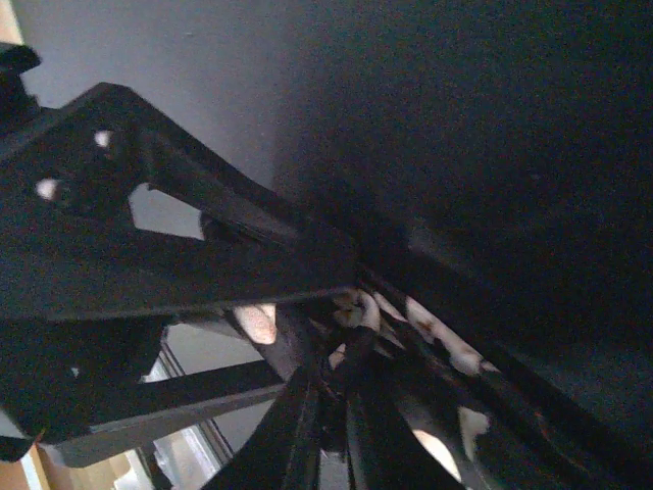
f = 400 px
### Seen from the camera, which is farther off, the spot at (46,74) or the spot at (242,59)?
The spot at (46,74)

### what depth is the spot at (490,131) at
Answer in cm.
Around 6.7 cm

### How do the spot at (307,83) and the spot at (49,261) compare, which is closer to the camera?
The spot at (49,261)

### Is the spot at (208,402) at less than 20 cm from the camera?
Yep

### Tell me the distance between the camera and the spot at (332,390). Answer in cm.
Around 8.6 cm

